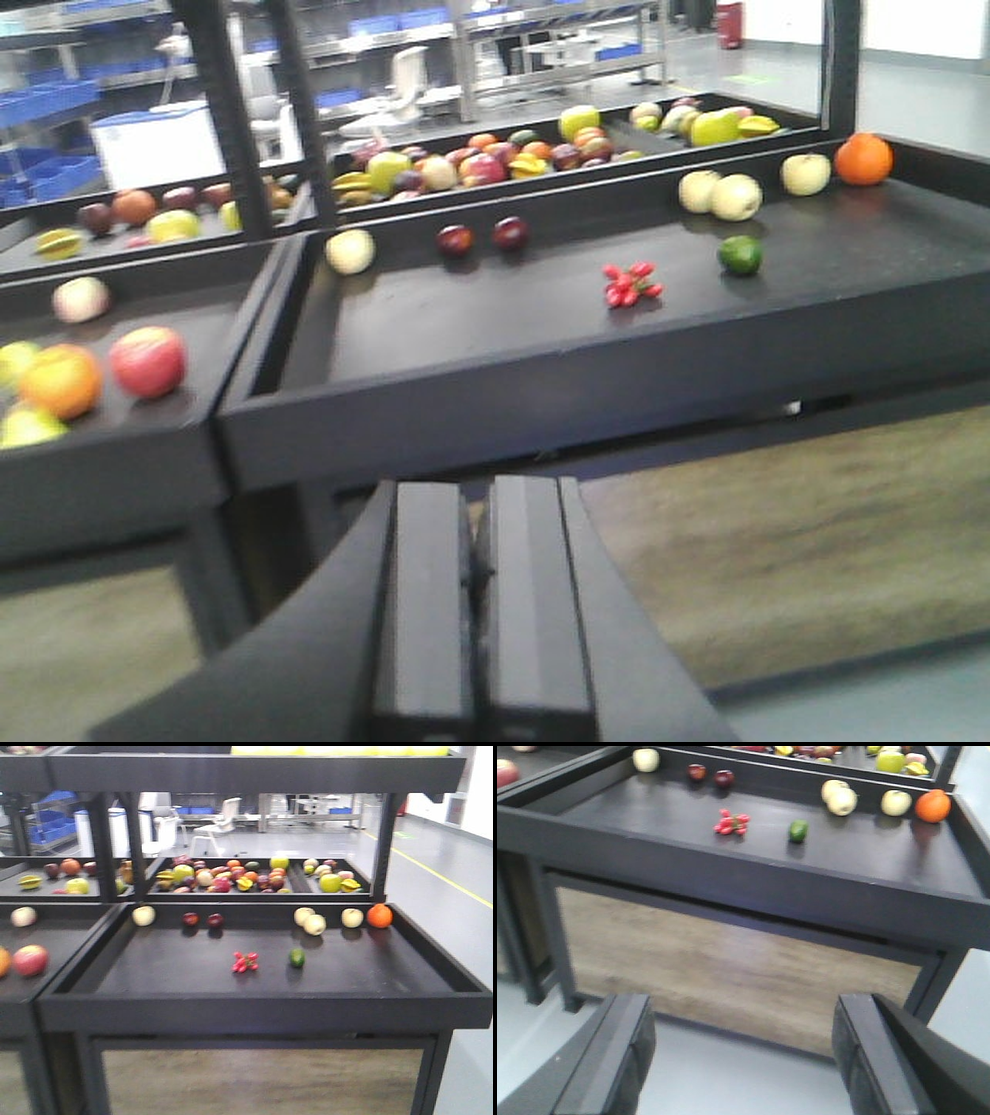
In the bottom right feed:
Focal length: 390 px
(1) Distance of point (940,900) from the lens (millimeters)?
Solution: about 729 millimeters
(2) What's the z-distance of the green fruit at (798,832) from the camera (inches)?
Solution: about 39.1 inches
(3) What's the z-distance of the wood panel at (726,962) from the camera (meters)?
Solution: about 1.043 meters
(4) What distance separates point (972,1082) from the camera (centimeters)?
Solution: about 7.1 centimeters
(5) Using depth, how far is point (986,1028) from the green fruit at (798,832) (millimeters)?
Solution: about 1079 millimeters
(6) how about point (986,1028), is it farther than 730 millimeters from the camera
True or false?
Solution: true
